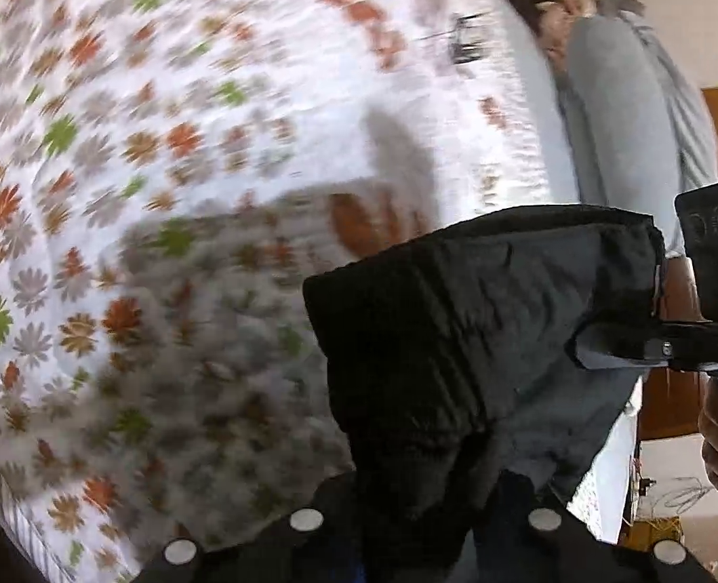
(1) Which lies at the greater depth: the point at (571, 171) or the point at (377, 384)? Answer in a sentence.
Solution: The point at (571, 171) is further.
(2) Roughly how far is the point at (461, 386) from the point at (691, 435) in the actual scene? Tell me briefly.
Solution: About 244 centimetres.
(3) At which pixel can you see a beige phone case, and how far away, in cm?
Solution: I don't see any beige phone case in this image.
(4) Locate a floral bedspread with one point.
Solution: (117, 167)
